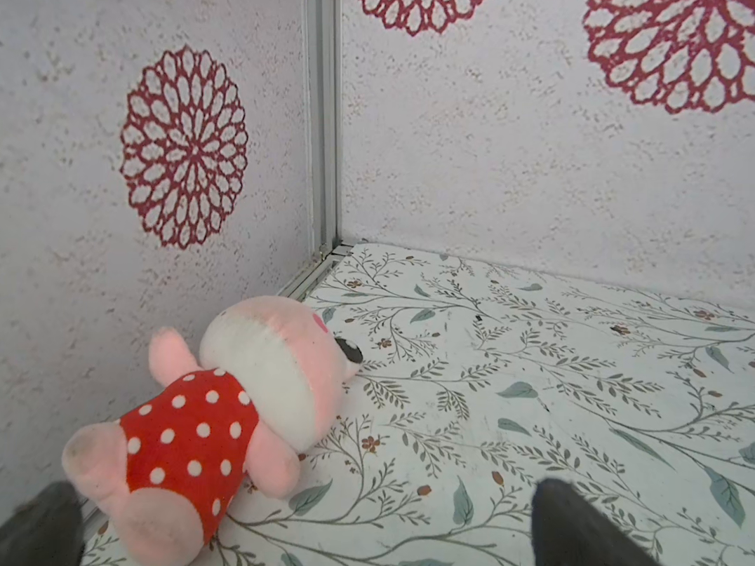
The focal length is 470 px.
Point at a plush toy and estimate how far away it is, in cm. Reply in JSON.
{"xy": [247, 407], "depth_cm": 29.1}
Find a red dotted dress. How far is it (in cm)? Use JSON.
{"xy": [191, 430], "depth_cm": 27.0}
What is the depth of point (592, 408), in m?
0.36
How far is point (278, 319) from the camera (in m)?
0.32
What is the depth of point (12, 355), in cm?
31.0
